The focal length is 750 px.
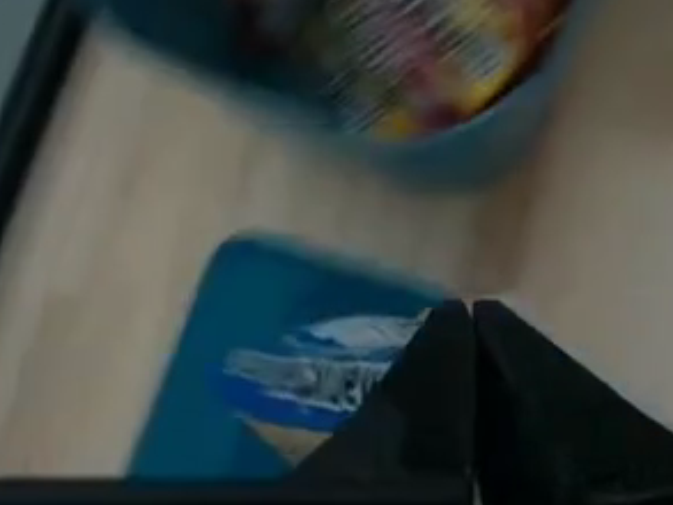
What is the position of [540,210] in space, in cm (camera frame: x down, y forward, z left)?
(-2.0, 33.6, -9.5)

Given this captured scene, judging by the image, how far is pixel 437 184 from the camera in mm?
332

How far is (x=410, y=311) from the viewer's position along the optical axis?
1.022 ft

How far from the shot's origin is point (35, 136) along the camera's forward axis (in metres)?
0.43

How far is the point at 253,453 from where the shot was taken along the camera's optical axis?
349 millimetres

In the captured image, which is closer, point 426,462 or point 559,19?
point 426,462

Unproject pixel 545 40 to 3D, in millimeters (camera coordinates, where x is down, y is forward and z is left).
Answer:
(-84, 284, -83)

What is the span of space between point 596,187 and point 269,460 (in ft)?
0.64

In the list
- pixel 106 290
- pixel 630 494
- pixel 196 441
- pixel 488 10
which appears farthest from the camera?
pixel 106 290

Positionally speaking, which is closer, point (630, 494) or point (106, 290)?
point (630, 494)

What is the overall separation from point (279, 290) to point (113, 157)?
0.460ft

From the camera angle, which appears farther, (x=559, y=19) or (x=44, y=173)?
(x=44, y=173)

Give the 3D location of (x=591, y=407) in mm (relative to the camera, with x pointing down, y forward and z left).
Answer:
(15, 71, -25)

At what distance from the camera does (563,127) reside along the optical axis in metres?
0.34

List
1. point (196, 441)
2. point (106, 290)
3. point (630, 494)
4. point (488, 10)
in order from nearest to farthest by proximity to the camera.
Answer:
point (630, 494), point (488, 10), point (196, 441), point (106, 290)

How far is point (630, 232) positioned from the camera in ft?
1.06

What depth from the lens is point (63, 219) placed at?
0.41 metres

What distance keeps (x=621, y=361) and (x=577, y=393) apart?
10.26 inches

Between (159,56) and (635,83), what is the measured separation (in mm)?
212

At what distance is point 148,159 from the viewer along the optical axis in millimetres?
405

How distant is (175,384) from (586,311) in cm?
17.6

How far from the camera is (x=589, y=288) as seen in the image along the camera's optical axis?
323 mm

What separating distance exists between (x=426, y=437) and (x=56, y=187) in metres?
0.39
